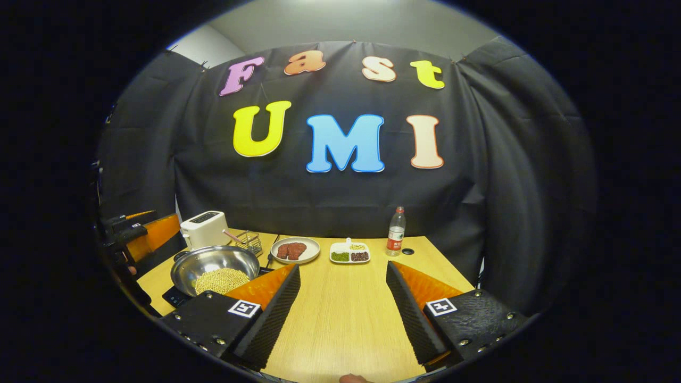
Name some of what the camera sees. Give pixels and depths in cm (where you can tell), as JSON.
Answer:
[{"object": "toaster", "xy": [204, 228], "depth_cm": 48.7}, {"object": "wire basket", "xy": [249, 242]}, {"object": "divided dish", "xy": [349, 252], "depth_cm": 65.2}, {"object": "pot", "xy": [215, 264], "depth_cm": 39.9}, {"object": "bottle", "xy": [396, 232], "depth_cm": 61.7}]

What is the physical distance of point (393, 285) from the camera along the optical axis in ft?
0.40

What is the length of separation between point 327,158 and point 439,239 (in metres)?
0.74

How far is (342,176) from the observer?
76.8cm

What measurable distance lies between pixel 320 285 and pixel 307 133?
2.322 ft

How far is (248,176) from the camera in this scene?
2.533 ft

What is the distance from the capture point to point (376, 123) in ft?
2.35

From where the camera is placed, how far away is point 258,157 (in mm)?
754

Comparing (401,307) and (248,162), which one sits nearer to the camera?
(401,307)

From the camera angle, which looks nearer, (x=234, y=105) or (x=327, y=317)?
(x=327, y=317)

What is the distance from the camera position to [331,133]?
73.1 cm

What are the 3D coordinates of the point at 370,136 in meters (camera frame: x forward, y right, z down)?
(0.729, 0.129, -0.306)

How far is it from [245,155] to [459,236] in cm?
121.2

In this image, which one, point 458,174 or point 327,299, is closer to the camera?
point 327,299

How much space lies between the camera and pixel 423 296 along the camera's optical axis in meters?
0.08

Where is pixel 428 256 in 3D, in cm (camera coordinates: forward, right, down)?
(60.5, 35.9, 28.7)

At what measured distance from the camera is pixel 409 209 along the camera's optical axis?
777mm

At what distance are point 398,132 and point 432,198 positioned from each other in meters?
0.40
